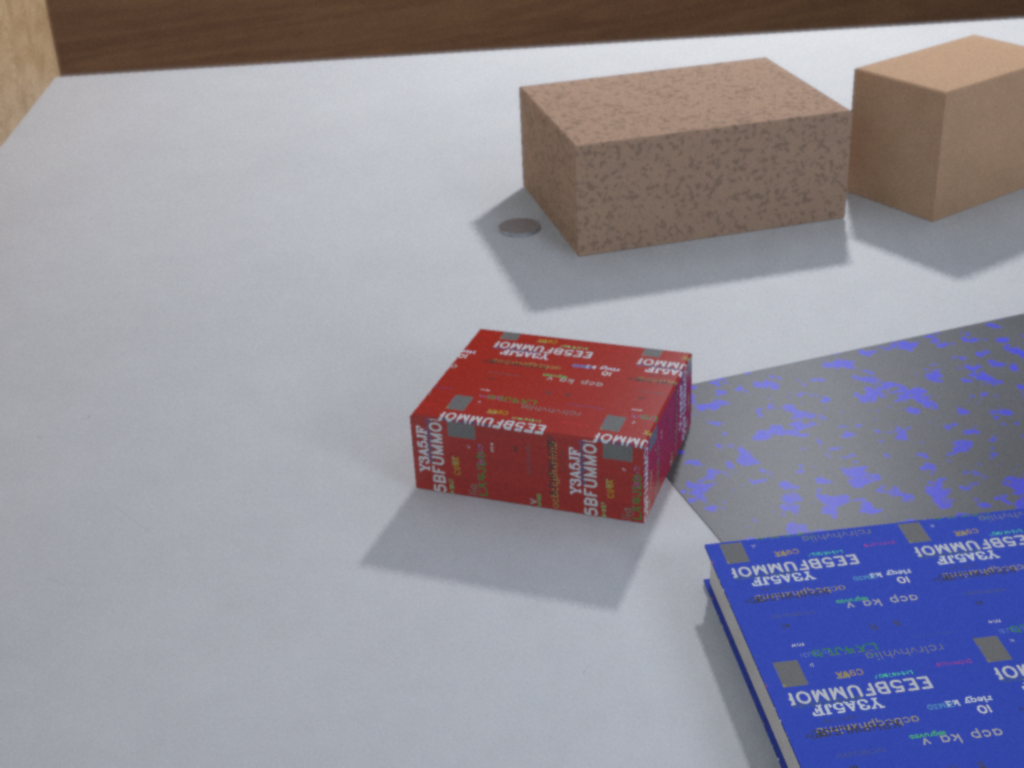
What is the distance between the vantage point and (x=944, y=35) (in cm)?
97.4

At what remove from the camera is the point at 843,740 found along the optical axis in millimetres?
357

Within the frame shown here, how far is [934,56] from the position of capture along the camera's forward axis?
706 millimetres

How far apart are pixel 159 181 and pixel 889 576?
509 millimetres

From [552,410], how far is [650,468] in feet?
0.127

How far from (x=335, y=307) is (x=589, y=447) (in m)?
0.205

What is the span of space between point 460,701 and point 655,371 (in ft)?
0.500

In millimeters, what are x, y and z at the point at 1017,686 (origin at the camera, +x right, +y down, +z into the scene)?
(133, 79, 372)

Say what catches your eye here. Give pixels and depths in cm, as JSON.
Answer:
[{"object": "box", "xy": [554, 424], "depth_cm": 47.0}]

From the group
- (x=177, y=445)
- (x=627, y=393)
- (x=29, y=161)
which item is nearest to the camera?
(x=627, y=393)

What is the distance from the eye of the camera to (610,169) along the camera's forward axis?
0.651 m

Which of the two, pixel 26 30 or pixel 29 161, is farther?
pixel 26 30

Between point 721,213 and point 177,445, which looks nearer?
point 177,445

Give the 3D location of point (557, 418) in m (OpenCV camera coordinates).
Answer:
(0.015, 0.012, 0.474)

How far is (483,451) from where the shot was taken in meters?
0.478

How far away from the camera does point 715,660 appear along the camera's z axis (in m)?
0.409

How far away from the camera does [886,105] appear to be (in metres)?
0.686

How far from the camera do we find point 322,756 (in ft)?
1.252
